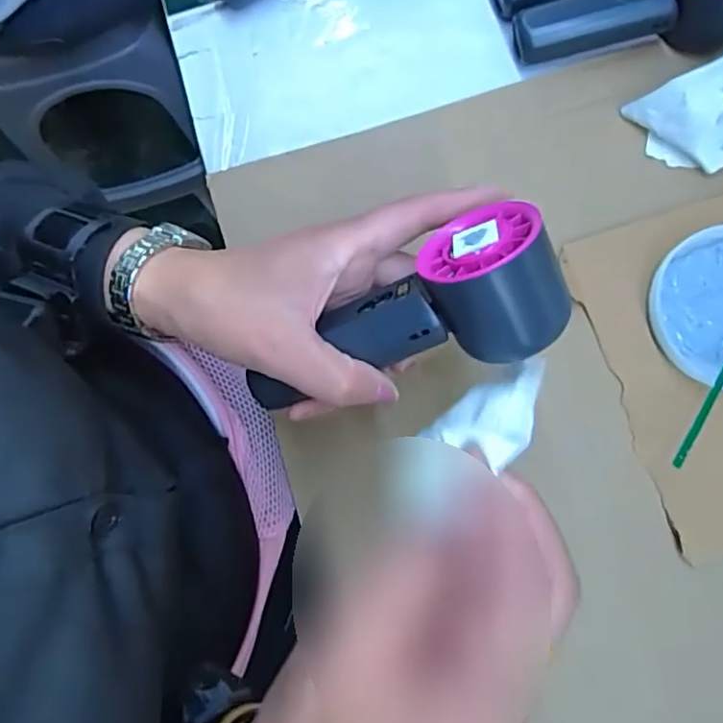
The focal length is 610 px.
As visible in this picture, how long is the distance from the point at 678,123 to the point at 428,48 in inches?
7.15

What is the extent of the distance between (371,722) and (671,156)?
377mm

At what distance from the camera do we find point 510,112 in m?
0.404

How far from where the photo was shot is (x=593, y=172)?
394 mm

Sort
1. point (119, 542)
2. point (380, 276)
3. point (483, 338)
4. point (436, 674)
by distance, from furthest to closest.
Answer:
point (380, 276), point (483, 338), point (119, 542), point (436, 674)

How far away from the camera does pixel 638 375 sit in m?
0.372

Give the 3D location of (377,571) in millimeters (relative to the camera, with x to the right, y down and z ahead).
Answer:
(6, 74, 225)

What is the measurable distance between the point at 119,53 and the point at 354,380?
0.756 m

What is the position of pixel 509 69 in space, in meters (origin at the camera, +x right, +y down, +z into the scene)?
(0.105, -0.208, 0.410)

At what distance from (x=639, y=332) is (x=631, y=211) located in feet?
0.272

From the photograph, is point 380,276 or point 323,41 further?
point 323,41

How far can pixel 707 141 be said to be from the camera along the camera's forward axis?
0.374m

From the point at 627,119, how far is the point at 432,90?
136mm

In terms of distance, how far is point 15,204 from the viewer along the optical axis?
311mm

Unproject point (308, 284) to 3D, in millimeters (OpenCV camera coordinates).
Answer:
(-23, -35, 273)

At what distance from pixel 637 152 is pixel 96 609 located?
399mm

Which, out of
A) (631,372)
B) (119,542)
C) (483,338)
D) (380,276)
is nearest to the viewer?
(119,542)

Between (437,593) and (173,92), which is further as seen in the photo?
(173,92)

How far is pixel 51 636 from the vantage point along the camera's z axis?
0.202 m

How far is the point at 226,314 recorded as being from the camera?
0.884 feet

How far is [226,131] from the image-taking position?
0.425 meters

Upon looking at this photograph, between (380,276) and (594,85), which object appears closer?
(380,276)

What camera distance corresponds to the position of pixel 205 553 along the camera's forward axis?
13.29 inches
